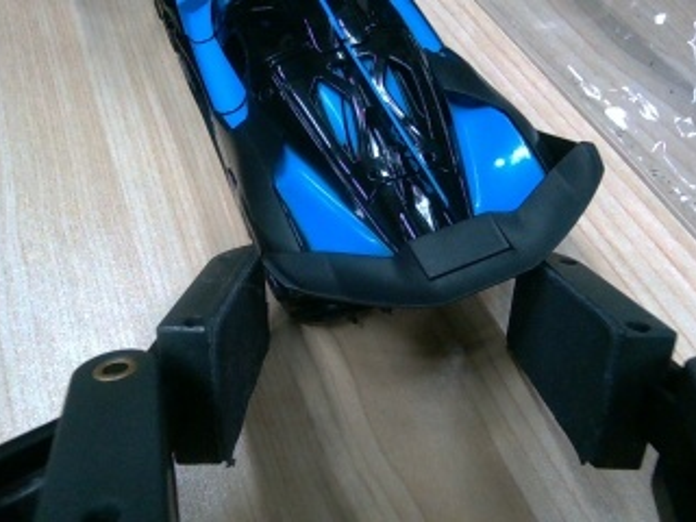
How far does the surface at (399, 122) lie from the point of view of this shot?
8.7 cm.
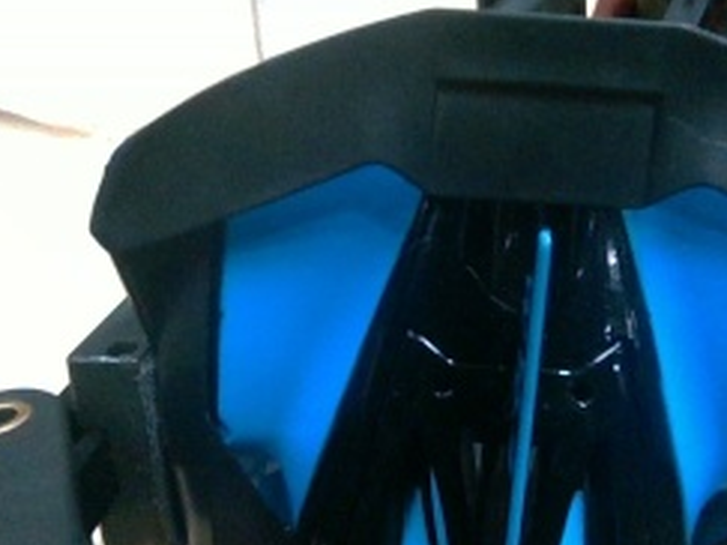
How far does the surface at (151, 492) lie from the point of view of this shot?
7.6 cm.
